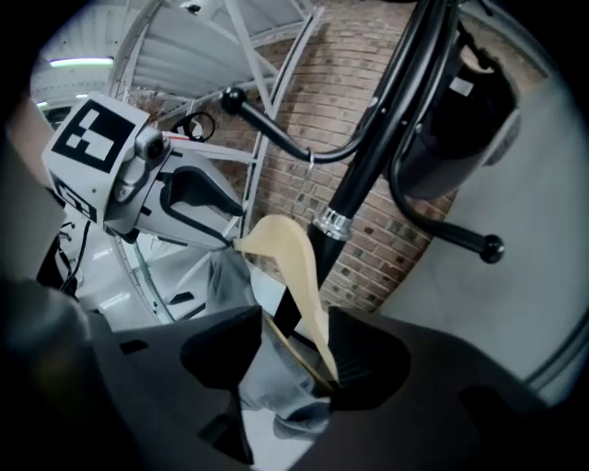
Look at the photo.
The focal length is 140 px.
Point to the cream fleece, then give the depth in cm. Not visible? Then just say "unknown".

unknown

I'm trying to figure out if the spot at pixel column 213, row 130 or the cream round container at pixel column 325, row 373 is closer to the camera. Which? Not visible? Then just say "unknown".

unknown

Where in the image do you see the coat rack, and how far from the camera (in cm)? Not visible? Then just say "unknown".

column 368, row 175, 11.3 centimeters

